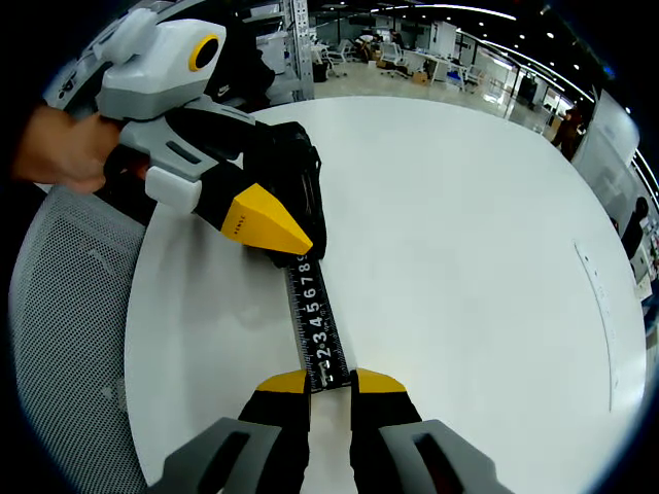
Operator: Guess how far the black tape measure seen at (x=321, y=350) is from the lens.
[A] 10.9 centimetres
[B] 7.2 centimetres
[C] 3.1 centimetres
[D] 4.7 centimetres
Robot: [A] 10.9 centimetres
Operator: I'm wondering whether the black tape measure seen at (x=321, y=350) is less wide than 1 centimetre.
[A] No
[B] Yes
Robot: [A] No
